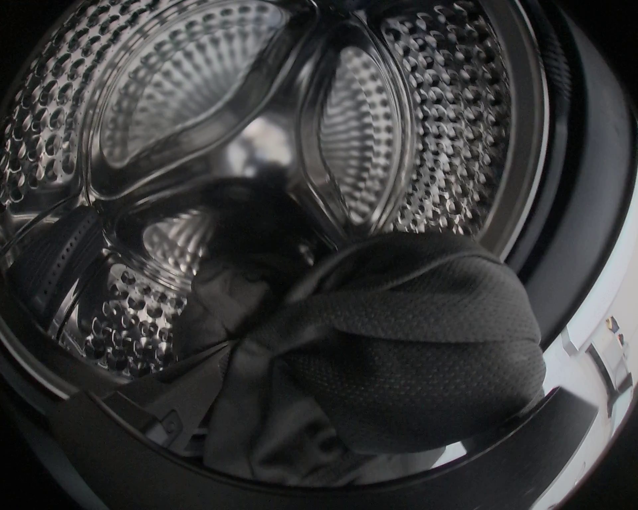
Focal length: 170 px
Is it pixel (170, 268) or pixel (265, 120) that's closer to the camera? Pixel (265, 120)
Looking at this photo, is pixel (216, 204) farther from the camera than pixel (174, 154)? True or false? True
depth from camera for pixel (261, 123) 6.0 inches
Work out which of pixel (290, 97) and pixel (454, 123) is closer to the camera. Pixel (290, 97)
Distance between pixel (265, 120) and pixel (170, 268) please 9.5 inches
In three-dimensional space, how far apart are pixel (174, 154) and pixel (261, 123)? 4.1 inches
